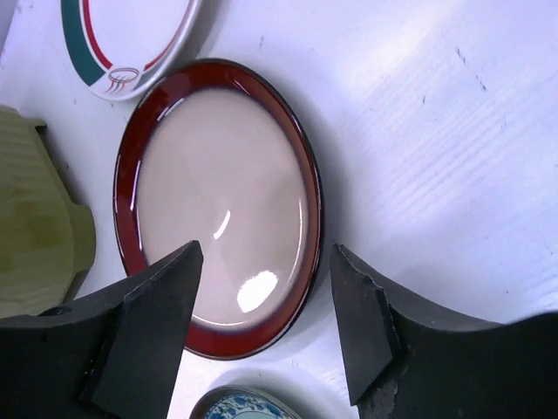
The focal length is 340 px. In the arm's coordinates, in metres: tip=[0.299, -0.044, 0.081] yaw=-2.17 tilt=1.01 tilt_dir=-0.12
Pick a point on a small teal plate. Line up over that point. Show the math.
Small teal plate: pixel (229, 401)
Where the gripper would land: (312, 244)
Gap right in the image ≈ -0.078 m
Gap up in the image ≈ -0.123 m
Image right, in the arm's axes = (cos(yaw), sin(yaw)) = (cos(-2.17), sin(-2.17)) = (-0.564, -0.826)
Image up, in the arm's axes = (-sin(yaw), cos(yaw)) = (0.826, -0.564)
Move = gap right × image right + gap up × image up = -0.078 × (-0.564, -0.826) + (-0.123) × (0.826, -0.564) = (-0.058, 0.134) m
New position = tip + move = (0.299, -0.044) + (-0.058, 0.134) = (0.241, 0.090) m
Length of the move = √((-0.058)² + 0.134²) = 0.146 m
Lined up before the move (within 0.02 m)? 0.146 ≥ 0.02, so no
